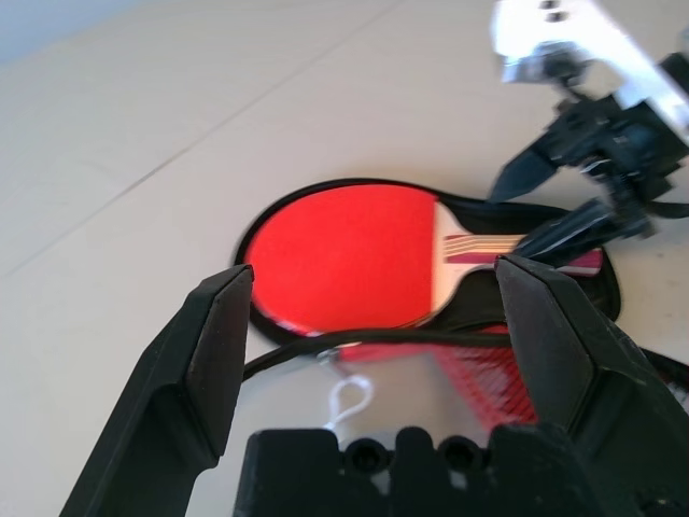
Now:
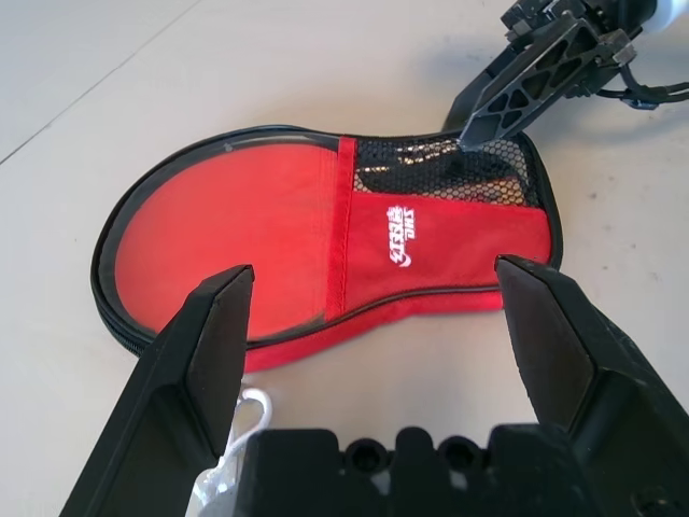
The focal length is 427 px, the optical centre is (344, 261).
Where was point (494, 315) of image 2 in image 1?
hidden
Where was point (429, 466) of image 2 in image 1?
on the gripper
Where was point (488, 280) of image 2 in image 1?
hidden
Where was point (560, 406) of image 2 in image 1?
on the gripper
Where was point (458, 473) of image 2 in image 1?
on the gripper
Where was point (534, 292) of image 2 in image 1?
on the gripper
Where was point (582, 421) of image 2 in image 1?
on the gripper
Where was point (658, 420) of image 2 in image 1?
on the gripper
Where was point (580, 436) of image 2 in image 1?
on the gripper
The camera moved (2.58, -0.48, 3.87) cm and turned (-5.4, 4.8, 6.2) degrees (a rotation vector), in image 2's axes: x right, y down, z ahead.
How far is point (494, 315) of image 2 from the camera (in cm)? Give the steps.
Same point in image 1: hidden, so can't triangulate
Estimated depth ~ 22.8 cm
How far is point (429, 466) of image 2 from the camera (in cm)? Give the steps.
Same point in image 1: it moves with the camera, so can't triangulate
Estimated depth ~ 6.1 cm
